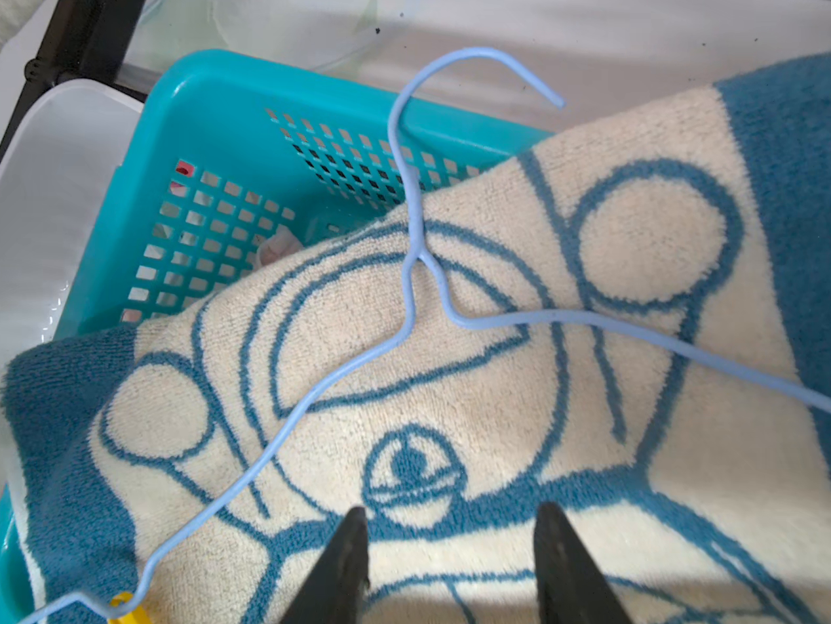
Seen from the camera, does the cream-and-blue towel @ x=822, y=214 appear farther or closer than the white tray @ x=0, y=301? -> closer
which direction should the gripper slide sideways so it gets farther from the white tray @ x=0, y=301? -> right
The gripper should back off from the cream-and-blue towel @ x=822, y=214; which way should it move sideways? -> left
